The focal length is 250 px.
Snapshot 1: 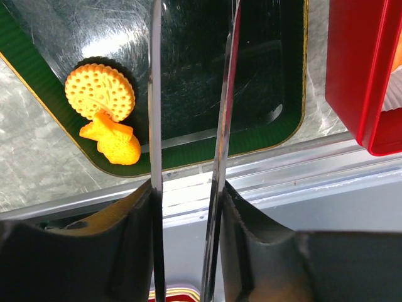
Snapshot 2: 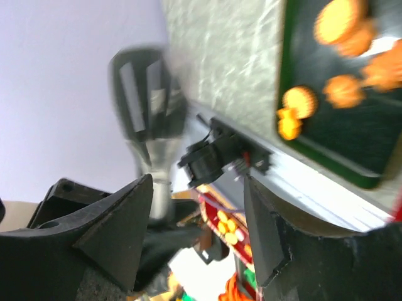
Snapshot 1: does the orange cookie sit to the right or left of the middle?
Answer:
Left
